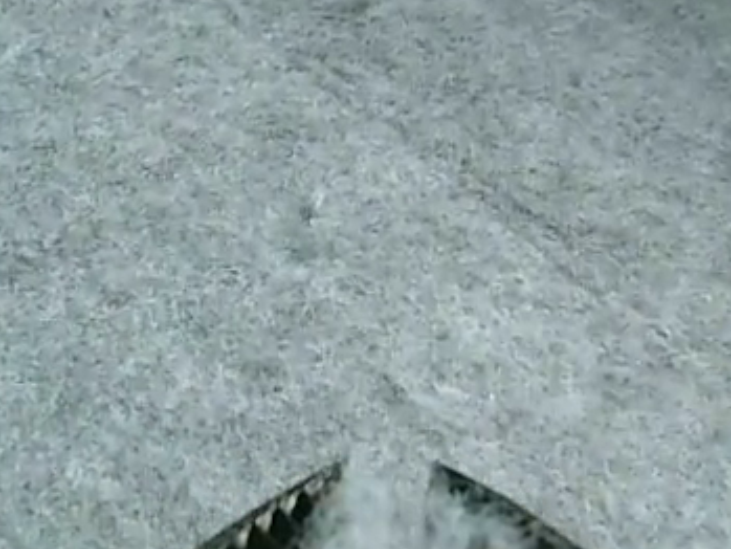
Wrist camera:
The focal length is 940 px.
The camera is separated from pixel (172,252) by 22.4 centimeters.
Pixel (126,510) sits 18.7 centimeters from the camera.
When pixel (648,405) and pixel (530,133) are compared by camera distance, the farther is pixel (530,133).
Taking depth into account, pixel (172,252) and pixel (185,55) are 6.5 centimeters apart.
